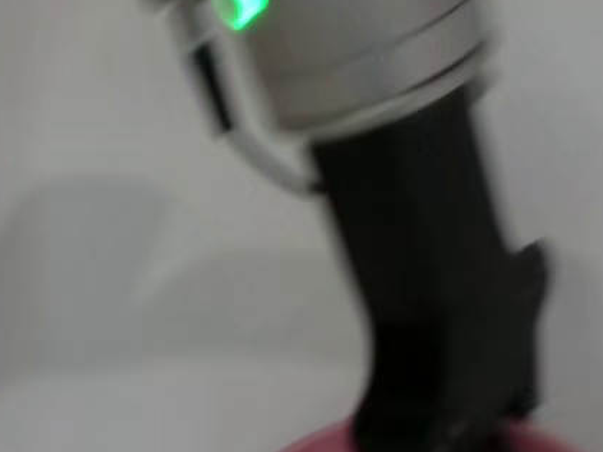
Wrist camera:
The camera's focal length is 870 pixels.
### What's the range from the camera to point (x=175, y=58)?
around 54 centimetres

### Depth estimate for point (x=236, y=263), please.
around 44 centimetres

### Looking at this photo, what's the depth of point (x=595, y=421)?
around 38 centimetres

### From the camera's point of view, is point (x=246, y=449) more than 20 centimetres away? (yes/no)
yes

